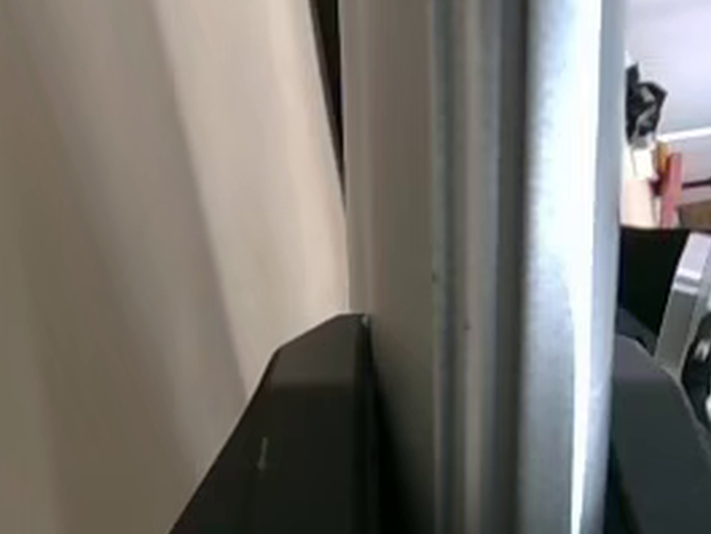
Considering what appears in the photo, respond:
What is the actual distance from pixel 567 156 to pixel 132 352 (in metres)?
0.178

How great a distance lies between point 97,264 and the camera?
0.221m

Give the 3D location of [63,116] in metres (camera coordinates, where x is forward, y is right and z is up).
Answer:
(0.221, -0.062, 0.031)

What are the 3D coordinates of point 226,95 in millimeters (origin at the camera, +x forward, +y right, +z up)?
(305, -38, 49)

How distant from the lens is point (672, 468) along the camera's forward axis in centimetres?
6.9

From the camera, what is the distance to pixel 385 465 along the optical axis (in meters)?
0.074

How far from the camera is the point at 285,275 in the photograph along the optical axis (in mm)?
323

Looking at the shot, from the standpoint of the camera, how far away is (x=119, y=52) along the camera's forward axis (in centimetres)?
25.0

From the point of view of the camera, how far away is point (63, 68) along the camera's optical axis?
225 mm

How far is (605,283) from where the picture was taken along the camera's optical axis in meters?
0.060

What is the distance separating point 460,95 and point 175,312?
194 millimetres

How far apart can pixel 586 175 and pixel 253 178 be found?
0.258m

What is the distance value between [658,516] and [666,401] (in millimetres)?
12

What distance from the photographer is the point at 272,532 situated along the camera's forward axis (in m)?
0.063

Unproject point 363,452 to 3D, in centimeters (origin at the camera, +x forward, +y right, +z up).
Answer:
(7.0, 0.0, -1.2)

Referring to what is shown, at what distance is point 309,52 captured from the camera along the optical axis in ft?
1.275
